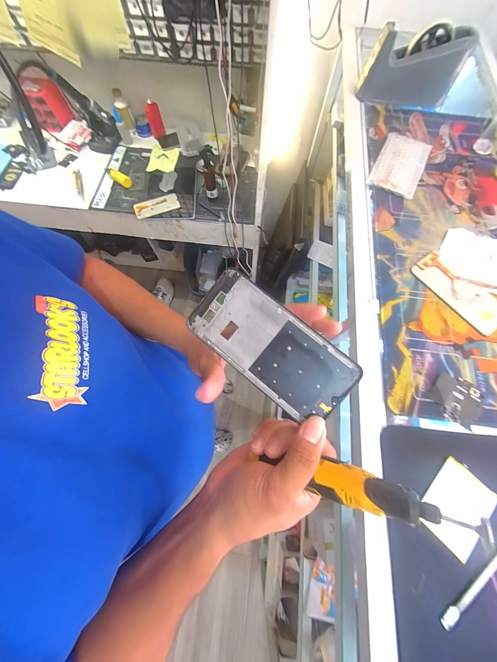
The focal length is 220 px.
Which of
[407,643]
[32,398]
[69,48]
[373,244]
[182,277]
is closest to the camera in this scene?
[32,398]

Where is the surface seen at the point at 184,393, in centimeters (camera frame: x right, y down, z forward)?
(-8.8, 8.6, 30.0)

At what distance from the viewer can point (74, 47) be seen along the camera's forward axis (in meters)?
0.538

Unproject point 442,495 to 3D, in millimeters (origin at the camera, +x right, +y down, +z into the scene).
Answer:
(244, 208, 273)

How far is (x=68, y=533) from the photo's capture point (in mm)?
138

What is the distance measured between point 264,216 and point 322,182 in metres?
0.312

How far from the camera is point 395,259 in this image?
384 mm

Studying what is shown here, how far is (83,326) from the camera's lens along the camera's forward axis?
0.182 meters

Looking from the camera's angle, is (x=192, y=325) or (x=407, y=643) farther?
(x=407, y=643)

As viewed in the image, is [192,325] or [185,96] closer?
[192,325]

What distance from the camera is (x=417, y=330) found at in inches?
13.56

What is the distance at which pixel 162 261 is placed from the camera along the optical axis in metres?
1.492

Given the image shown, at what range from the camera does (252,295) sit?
20.4cm

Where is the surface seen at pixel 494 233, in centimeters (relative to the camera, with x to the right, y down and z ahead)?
(46.3, -18.4, 40.9)

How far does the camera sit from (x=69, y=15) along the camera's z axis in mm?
499

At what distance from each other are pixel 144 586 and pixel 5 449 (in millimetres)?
196

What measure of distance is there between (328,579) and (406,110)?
1.227 m

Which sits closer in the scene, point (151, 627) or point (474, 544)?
point (151, 627)

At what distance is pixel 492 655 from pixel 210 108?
1.352 metres

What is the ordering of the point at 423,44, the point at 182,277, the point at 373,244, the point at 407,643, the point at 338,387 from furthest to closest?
the point at 182,277 > the point at 423,44 > the point at 373,244 > the point at 407,643 > the point at 338,387

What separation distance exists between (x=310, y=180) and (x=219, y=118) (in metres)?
0.462

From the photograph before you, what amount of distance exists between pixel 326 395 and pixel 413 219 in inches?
16.65

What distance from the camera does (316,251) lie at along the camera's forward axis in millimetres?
920
